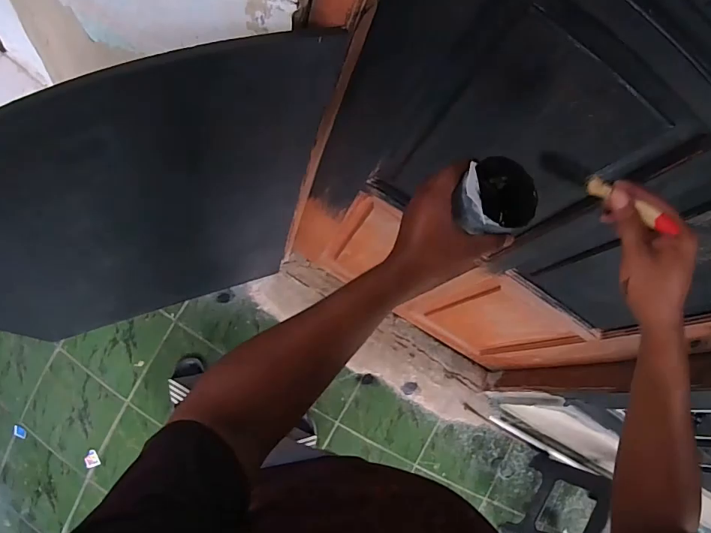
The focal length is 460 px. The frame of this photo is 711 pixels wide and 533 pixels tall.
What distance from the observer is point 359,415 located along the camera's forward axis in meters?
1.440

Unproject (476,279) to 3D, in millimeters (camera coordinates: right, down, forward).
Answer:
(266, 27, 1000)

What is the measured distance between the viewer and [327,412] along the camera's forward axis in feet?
4.574

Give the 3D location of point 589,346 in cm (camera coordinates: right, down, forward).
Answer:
(53.4, 18.1, 95.2)

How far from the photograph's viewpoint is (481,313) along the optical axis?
116.4 centimetres

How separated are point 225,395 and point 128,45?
62.4 cm

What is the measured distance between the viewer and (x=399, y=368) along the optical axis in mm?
1478

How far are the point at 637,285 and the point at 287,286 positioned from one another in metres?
1.199

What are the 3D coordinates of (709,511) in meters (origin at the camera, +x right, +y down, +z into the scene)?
(1.805, 1.259, 1.613)

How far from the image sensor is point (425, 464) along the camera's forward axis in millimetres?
1440

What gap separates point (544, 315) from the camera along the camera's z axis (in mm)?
969

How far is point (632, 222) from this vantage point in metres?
0.352

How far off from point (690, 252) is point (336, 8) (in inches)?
16.21

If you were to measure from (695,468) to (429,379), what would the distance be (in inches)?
45.79

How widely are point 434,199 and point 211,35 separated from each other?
1.174ft

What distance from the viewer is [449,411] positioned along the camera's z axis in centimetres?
148.7

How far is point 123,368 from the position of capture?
130.9 centimetres
